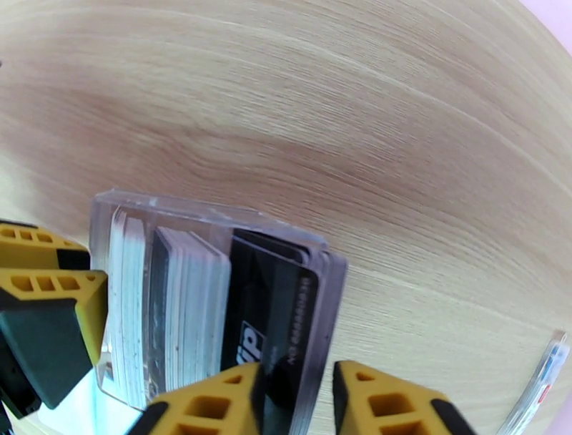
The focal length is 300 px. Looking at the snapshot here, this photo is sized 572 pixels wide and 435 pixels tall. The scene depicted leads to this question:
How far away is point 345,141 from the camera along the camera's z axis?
16.2 centimetres

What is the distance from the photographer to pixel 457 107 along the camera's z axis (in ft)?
0.550

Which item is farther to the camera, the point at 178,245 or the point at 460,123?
the point at 460,123

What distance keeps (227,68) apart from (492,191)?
0.625ft

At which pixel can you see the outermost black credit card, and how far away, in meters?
(268,315), 0.092 meters

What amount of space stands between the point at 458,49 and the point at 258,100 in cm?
15.2

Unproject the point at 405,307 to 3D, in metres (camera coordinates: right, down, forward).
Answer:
(0.069, 0.051, 0.174)

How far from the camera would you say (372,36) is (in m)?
0.158

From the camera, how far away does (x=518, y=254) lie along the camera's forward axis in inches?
7.17

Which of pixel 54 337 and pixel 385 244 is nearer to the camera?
pixel 54 337

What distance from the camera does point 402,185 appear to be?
0.550ft

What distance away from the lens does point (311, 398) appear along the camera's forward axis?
8.8 cm

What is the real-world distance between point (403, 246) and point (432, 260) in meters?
0.024

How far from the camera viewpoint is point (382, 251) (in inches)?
6.67

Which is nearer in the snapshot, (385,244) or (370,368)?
(370,368)

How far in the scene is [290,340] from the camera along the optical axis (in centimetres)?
8.7

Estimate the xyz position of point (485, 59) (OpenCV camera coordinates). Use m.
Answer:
(0.147, -0.128, 0.167)

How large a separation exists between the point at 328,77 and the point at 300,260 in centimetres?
11.9

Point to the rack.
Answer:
[214, 215]
